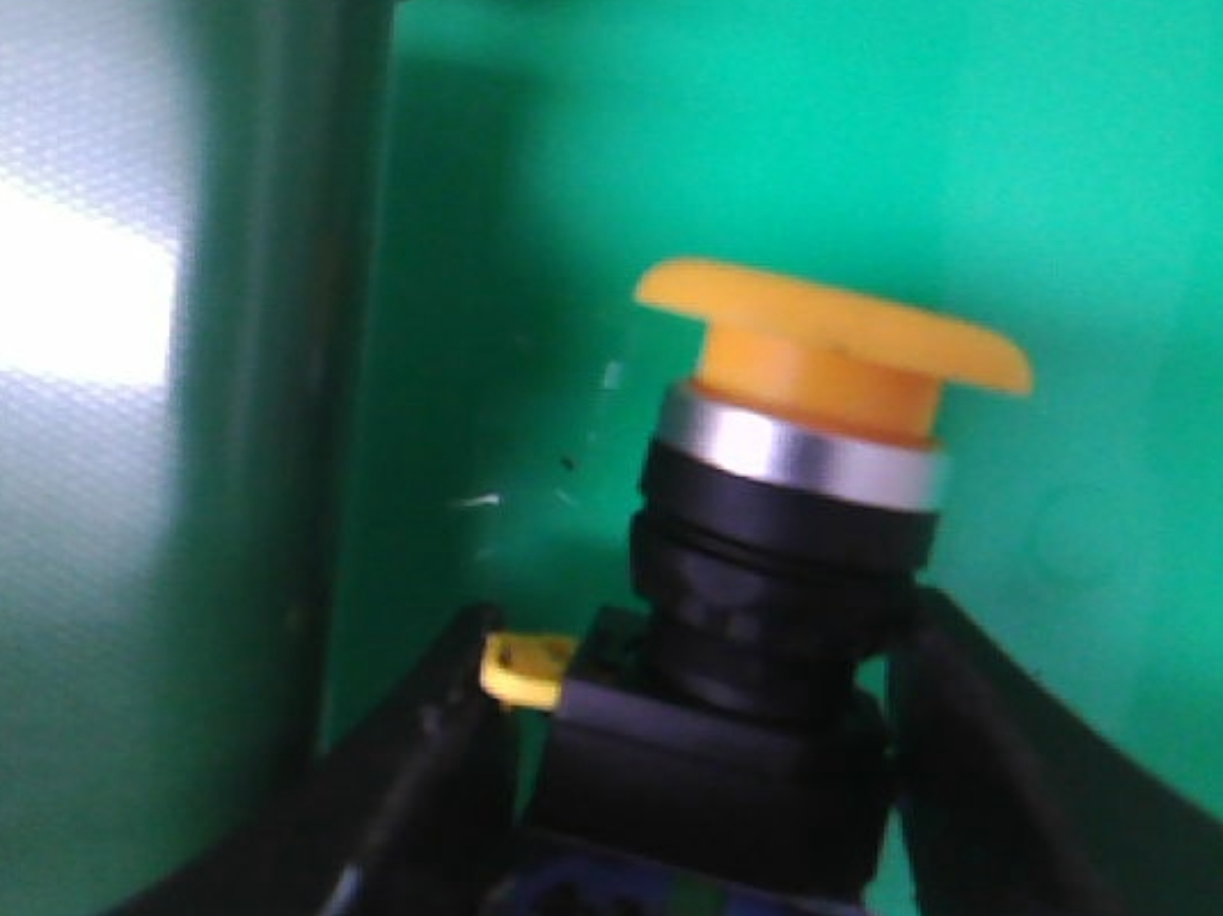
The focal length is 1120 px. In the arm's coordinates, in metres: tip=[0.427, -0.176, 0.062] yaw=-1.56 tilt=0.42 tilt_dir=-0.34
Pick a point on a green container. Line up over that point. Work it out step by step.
Green container: pixel (177, 37)
Where the gripper would land: (714, 686)
Offset right in the picture ~ -0.045 m
Offset up in the picture ~ 0.059 m
Picture right, in the arm's axes = (cos(yaw), sin(yaw)) = (cos(-1.56), sin(-1.56)) = (0.011, -1.000)
Picture up, in the arm's axes = (-sin(yaw), cos(yaw)) = (1.000, 0.011)
Move = offset right * picture right + offset up * picture up = -0.045 * (0.011, -1.000) + 0.059 * (1.000, 0.011) = (0.059, 0.046) m
New position = tip + move = (0.427, -0.176) + (0.059, 0.046) = (0.486, -0.130) m
Distance to move = sqrt(0.059**2 + 0.046**2) = 0.075 m
Lined up before moving (within 0.02 m)? 0.075 >= 0.02, so no
